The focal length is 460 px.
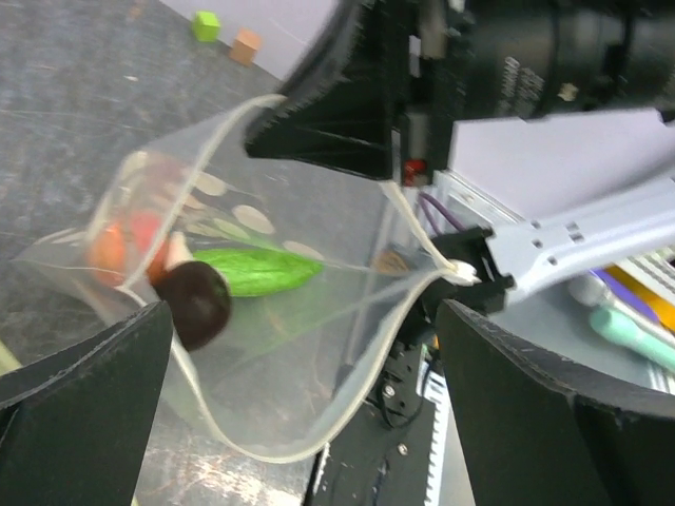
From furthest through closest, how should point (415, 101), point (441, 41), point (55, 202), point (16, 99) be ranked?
1. point (16, 99)
2. point (55, 202)
3. point (415, 101)
4. point (441, 41)

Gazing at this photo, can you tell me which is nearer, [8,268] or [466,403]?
[466,403]

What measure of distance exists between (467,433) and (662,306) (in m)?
0.804

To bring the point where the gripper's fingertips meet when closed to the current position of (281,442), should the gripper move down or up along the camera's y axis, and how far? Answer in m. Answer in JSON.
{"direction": "down", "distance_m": 0.142}

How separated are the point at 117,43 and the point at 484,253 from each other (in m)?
0.451

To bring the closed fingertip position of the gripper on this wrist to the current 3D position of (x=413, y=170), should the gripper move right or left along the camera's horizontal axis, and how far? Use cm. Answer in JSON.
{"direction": "right", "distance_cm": 4.5}

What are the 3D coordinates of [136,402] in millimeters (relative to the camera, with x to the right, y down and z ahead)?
(-51, 38, 113)

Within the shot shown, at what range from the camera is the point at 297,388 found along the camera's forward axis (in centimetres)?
41.5

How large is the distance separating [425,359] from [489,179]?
1.087 feet

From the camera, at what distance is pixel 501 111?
7.18 inches

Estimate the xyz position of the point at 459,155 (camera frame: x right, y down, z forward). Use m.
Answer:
(0.178, -0.144, 0.684)

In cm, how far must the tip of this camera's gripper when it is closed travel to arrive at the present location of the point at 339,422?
10.2

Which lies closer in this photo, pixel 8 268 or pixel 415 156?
pixel 415 156

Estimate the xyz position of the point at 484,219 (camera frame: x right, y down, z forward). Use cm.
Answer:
(22.2, -5.1, 70.6)

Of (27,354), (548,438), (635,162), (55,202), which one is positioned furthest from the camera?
(635,162)

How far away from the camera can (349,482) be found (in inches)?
15.63

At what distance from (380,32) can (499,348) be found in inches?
4.67

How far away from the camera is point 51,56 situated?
44.3 centimetres

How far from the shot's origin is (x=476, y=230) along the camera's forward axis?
1.325 feet

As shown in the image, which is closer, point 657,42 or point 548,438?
point 548,438

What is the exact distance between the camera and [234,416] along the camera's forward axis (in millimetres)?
373

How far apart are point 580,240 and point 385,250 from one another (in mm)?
226

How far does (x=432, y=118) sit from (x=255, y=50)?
1.531ft

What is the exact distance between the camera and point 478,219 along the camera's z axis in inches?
27.47

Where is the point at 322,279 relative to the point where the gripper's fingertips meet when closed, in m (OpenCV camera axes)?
(-0.006, 0.010, 0.340)

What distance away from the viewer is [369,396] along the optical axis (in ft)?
1.452

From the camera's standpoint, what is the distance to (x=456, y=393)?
0.427ft
